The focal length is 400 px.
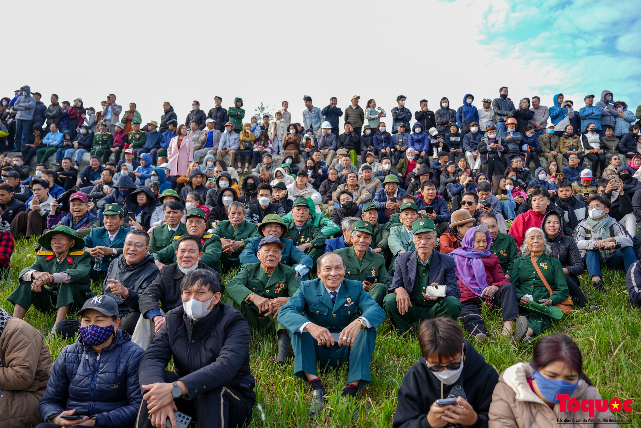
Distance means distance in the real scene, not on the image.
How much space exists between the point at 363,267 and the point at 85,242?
13.8ft

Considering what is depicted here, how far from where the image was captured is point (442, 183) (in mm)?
10539

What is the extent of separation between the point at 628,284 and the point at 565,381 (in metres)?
3.71

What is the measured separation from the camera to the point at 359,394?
3998 millimetres

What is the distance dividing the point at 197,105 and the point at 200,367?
1363cm

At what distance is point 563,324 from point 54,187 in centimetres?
1145

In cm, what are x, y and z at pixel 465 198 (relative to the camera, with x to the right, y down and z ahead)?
(280, -30, 783)

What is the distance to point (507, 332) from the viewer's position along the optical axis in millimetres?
4895

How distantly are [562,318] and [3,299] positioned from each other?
7.83 meters

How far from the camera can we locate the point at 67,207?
8367mm

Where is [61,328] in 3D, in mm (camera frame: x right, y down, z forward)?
(-3284, 1457, 5129)

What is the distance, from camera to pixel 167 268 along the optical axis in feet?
16.4

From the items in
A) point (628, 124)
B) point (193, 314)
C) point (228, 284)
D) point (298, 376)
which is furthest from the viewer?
point (628, 124)

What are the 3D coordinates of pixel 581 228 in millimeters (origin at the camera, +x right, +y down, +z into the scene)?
(4334, 237, 6711)

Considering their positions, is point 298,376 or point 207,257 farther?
point 207,257

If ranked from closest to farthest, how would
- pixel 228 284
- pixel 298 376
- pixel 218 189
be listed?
pixel 298 376 < pixel 228 284 < pixel 218 189

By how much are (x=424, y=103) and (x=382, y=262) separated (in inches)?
410

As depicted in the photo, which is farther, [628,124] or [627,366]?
[628,124]

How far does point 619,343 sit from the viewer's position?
4.52m

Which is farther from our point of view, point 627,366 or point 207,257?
point 207,257

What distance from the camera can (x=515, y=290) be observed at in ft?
16.9

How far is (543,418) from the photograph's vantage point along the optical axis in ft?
8.23

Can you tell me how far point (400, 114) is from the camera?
47.5 feet
